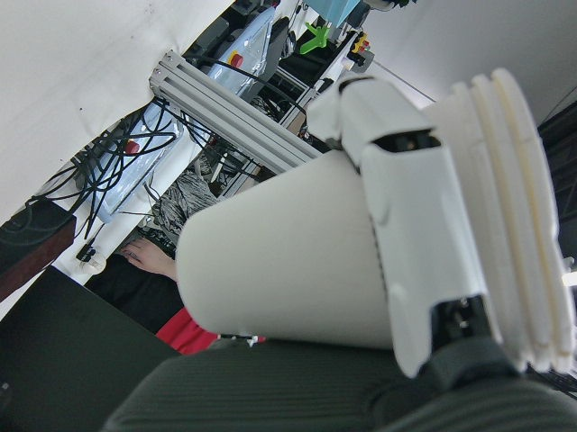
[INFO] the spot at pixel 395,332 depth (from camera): 8.3 centimeters
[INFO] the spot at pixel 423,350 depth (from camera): 7.4 centimeters
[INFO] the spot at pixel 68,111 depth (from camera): 51.2 centimeters
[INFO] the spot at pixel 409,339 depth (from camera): 7.8 centimeters
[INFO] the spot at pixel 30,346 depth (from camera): 63.9 centimeters
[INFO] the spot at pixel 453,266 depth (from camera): 7.3 centimeters
